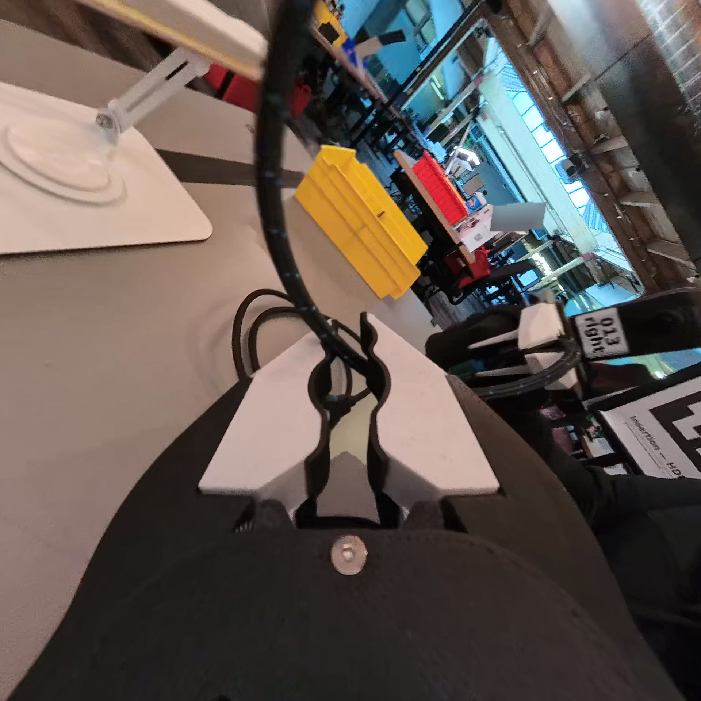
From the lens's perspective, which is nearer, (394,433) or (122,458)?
(394,433)

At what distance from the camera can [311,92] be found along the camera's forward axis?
2.90 metres

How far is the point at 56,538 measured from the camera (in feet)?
0.51

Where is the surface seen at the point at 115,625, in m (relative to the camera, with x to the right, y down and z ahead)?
(-0.033, 0.039, 0.042)

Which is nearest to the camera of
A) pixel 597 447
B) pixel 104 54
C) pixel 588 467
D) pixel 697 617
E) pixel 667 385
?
pixel 697 617

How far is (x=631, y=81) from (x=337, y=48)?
2.92 m

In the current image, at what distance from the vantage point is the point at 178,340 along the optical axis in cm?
25.8

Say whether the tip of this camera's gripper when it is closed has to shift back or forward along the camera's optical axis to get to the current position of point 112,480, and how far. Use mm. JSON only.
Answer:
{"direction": "forward", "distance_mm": 31}

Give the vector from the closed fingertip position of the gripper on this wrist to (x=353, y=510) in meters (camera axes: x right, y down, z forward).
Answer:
(0.003, 0.182, 0.154)

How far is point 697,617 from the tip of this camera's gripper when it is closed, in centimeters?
42.3

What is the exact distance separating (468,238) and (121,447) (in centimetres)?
189.2

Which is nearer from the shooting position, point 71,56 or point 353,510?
point 353,510

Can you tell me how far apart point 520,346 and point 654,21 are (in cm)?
418.1

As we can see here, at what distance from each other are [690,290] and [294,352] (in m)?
0.29

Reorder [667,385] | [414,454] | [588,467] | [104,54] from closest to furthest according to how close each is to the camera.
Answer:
[414,454]
[588,467]
[667,385]
[104,54]

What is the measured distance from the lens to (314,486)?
75mm

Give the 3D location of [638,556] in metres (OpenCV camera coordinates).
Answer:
(0.313, 0.224, 0.319)

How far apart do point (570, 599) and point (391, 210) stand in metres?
0.76

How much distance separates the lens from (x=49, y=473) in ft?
0.54

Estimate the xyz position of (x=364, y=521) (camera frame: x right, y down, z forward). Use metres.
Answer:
(0.014, 0.177, 0.305)

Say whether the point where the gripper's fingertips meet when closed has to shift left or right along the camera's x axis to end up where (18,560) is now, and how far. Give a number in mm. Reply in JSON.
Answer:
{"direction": "left", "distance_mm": 163}

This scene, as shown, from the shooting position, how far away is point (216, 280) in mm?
323

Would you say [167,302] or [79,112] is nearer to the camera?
[167,302]

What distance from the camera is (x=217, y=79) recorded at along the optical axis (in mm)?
2028

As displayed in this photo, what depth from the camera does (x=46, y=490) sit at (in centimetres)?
16.1

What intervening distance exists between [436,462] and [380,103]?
4712 millimetres

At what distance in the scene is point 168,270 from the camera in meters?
0.28
